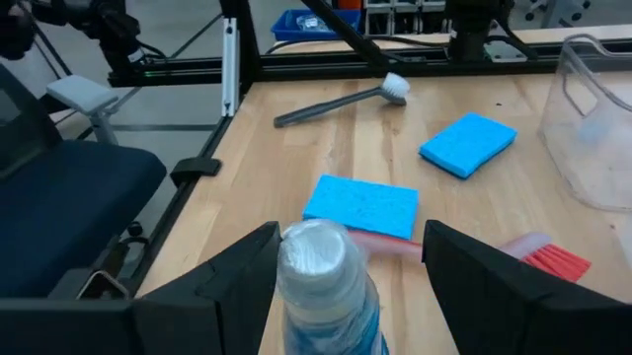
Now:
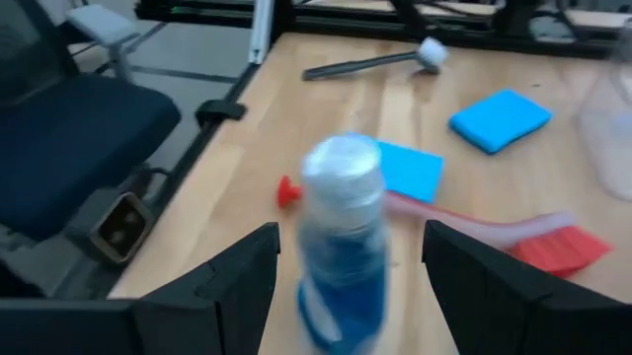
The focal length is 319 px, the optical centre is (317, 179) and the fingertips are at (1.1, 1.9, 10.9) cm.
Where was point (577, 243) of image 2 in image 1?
[557, 262]
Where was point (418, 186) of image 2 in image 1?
[395, 224]
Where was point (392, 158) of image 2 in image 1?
[368, 196]
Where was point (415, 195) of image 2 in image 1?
[393, 233]
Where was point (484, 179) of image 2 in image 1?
[459, 206]
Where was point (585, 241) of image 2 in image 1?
[565, 258]
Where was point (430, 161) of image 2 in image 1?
[404, 195]
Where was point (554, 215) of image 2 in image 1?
[532, 234]
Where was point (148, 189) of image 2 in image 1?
[126, 260]
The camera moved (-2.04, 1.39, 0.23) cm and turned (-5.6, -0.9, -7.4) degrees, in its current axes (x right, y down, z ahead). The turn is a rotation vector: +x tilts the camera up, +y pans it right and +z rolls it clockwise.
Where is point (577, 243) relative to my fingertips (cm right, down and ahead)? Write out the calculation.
Match in image 1: (557, 262)
Lens distortion: small
With the camera's turn undone = (557, 262) rotated by (5.6, 0.9, 7.4) degrees = (548, 260)
Disparity in x = 548 - 577 = -29 px
Pixels from centre = 548 - 317 = 231 px
Depth = (focal length * move right - pixels from centre * move ahead) / disparity = (319 * (-2.04) - 231 * 0.23) / (-29) = (-650.76 - 53.13) / (-29) = -703.89 / (-29) = 24.3 cm
Right of the camera: about 20.1 cm
Down from the camera: about 4.9 cm
Offset = (right, down, depth) - fingertips = (20.1, 4.9, 24.3) - (1.1, 1.9, 10.9) = (19.0, 3.0, 13.4) cm
Would closing now pinch that exact spot? no
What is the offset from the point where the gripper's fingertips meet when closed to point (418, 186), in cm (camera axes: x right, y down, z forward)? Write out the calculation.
Match in image 1: (395, 224)
Lens distortion: small
With the camera's turn undone = (395, 224) rotated by (5.6, 0.9, 7.4) degrees = (395, 203)
Disparity in x = 395 - 418 = -23 px
Pixels from centre = 395 - 317 = 78 px
Depth = (focal length * move right - pixels from centre * move ahead) / disparity = (319 * (-2.04) - 78 * 0.23) / (-23) = (-650.76 - 17.94) / (-23) = -668.7 / (-23) = 29.1 cm
Right of the camera = (x - centre x) * depth / focal length = (418 - 317) * 29.1 / 319 = 9.2 cm
Down from the camera = (y - centre y) * depth / focal length = (186 - 179) * 29.1 / 319 = 0.6 cm
Offset = (right, down, depth) - fingertips = (9.2, 0.6, 29.1) - (1.1, 1.9, 10.9) = (8.1, -1.3, 18.2) cm
Would closing now pinch that exact spot? no
